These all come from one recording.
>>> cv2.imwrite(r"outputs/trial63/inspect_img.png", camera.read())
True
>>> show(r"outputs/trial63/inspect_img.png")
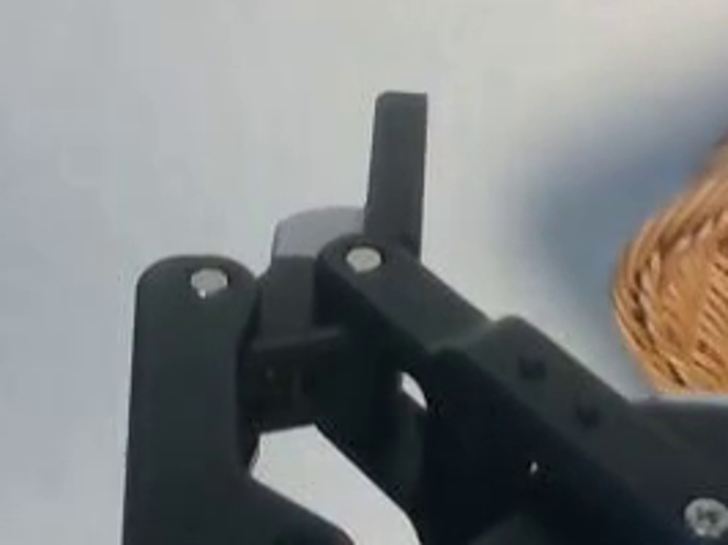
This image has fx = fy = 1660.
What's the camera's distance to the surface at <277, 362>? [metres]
It's 0.175 metres away.
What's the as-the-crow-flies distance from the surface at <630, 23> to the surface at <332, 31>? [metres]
Estimated: 0.088 metres.
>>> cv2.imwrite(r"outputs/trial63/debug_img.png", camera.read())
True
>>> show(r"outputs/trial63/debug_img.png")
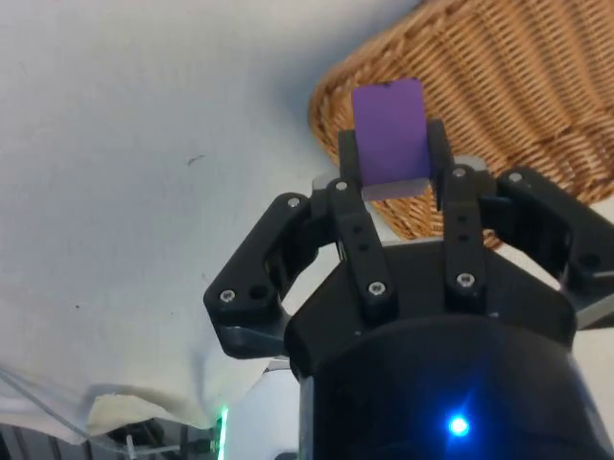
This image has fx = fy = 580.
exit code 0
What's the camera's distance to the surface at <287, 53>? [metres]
It's 0.391 metres away.
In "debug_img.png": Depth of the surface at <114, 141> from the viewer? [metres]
Estimated at 0.439 metres.
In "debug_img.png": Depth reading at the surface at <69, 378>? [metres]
Roughly 0.637 metres from the viewpoint.
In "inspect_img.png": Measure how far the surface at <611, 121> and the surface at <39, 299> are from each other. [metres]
approx 0.198 metres
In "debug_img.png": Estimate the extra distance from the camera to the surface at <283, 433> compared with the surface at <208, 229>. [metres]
The surface at <283, 433> is farther by 0.084 metres.
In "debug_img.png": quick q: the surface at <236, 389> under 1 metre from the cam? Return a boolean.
True
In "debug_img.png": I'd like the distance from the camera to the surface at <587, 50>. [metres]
0.379 metres or so.
